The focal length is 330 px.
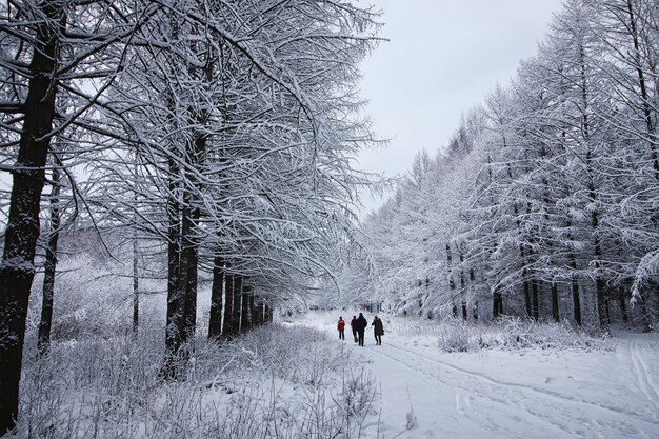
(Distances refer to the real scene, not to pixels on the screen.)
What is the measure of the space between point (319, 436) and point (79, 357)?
4.83m

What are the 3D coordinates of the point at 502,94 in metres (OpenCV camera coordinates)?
(9.20, -6.65, 17.39)

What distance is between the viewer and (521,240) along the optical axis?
1514 cm

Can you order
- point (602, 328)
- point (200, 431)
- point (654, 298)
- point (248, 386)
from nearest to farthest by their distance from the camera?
point (200, 431), point (248, 386), point (602, 328), point (654, 298)

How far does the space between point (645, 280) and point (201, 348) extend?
52.0ft

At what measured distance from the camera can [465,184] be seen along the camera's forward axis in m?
19.0

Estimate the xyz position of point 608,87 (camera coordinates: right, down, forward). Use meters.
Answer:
(7.81, -3.68, 9.15)

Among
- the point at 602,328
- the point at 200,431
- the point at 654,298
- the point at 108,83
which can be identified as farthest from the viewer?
the point at 654,298

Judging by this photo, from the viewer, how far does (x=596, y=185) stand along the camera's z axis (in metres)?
12.3

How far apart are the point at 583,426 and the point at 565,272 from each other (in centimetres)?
1043

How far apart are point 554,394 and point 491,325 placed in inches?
412

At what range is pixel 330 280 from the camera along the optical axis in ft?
24.4

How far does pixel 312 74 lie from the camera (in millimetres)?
5621

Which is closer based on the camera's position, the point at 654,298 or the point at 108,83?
the point at 108,83

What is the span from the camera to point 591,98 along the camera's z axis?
10828 mm

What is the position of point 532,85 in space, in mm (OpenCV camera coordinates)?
(8937, -5896, 14438)

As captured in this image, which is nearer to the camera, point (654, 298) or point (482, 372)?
point (482, 372)

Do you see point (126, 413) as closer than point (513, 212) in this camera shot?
Yes

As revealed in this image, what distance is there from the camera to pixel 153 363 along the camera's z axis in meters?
4.95

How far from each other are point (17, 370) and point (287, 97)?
5.22 meters

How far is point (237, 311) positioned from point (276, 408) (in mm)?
8753

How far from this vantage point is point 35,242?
2881mm

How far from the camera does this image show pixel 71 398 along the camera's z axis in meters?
3.93
